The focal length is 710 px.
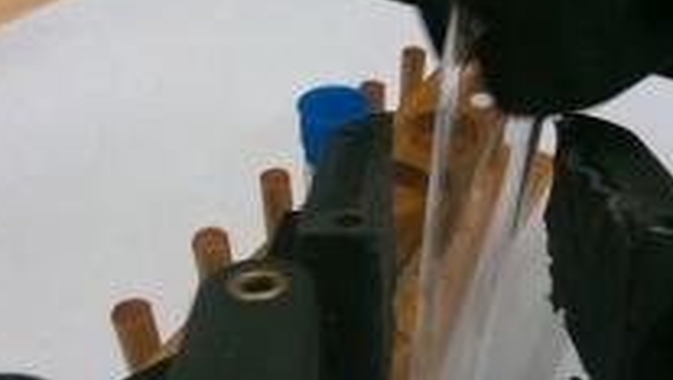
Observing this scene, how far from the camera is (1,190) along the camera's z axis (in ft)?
1.073

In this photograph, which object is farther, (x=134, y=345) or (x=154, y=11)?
(x=154, y=11)

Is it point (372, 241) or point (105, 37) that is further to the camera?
point (105, 37)

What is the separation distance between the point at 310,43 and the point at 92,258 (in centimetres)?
19.5

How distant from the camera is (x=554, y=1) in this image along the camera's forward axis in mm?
70

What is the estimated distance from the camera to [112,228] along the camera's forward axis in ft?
1.011

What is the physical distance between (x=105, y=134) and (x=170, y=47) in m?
0.089

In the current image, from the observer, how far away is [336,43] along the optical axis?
430 millimetres

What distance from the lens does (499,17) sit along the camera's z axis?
7.3 cm

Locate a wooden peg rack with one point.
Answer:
[411, 235]

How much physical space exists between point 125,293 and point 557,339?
165mm

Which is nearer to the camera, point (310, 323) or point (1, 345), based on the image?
point (310, 323)

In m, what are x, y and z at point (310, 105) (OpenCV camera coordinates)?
(-0.005, -0.019, 0.158)

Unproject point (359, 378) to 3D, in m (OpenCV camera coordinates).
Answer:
(0.003, 0.022, 0.083)

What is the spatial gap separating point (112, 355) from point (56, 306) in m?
0.034

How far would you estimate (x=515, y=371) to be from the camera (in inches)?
9.91

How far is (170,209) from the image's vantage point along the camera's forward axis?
1.041 feet

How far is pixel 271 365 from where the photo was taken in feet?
0.206
